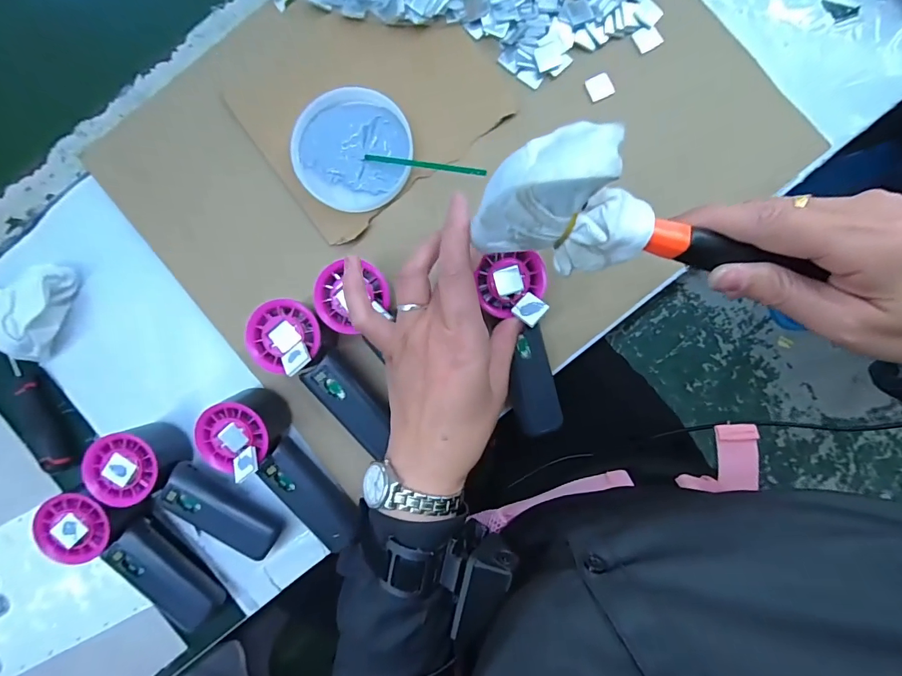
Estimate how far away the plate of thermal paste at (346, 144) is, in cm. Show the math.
Edges: (351, 87), (351, 213)
Actual size ≈ 10.7 cm
Size in the image = 213 − 87 = 126 px
Focal length ≈ 430 px
Distance from the camera = focal length × actual size ÷ size in the image = 430 × 10.7 ÷ 126 = 36.5 cm
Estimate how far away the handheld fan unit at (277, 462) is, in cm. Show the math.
Edges: (199, 416), (357, 528)
Actual size ≈ 16.1 cm
Size in the image = √((357 − 199)² + (528 − 416)²) = 194 px
Distance from the camera = focal length × actual size ÷ size in the image = 430 × 16.1 ÷ 194 = 35.7 cm
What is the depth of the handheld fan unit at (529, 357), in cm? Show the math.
Edges: (508, 252), (528, 435)
Actual size ≈ 14.3 cm
Size in the image = √((528 − 508)² + (435 − 252)²) = 184 px
Distance from the camera = focal length × actual size ÷ size in the image = 430 × 14.3 ÷ 184 = 33.4 cm
